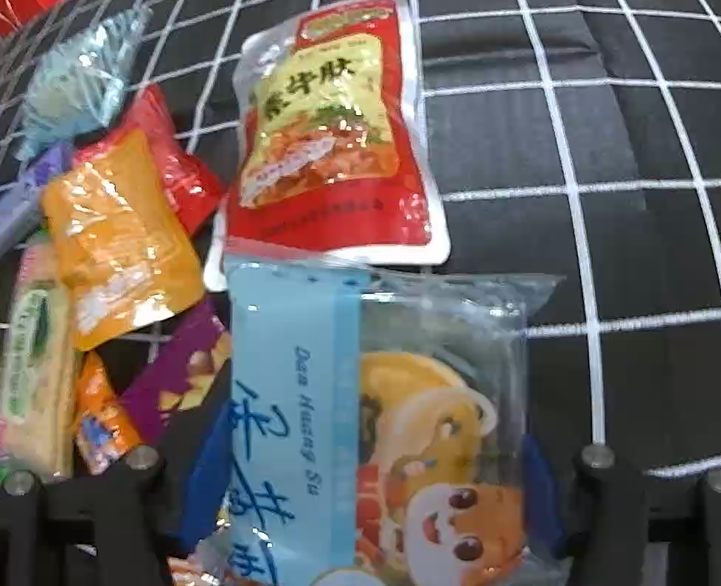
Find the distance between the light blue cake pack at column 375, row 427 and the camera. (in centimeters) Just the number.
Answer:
9.1
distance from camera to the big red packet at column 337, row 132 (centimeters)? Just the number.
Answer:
14.5
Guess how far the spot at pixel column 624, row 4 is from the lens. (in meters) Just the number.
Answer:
0.152
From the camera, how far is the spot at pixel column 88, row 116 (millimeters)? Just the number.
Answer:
206
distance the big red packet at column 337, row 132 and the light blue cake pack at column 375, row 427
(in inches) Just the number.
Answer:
3.9
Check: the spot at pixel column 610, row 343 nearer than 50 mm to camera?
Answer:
no
